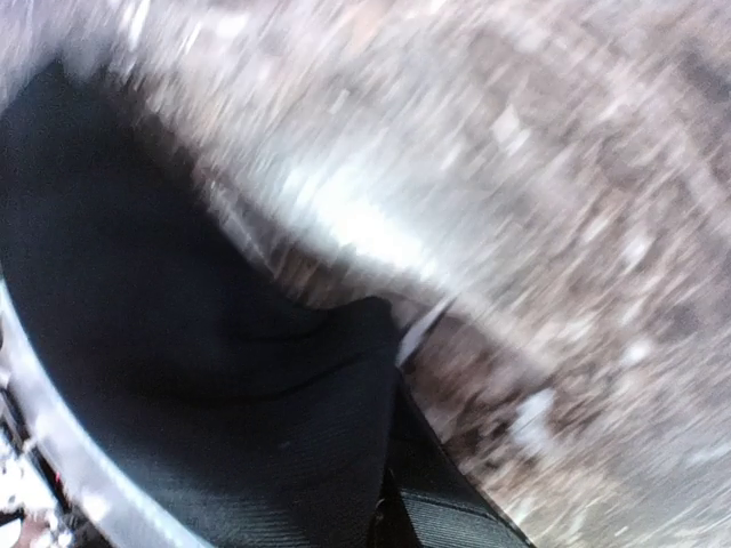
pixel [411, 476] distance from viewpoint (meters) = 0.085
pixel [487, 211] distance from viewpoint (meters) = 0.069
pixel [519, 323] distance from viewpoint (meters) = 0.073
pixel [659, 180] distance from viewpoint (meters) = 0.052
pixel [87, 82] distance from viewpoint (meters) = 0.107
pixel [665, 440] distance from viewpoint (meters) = 0.063
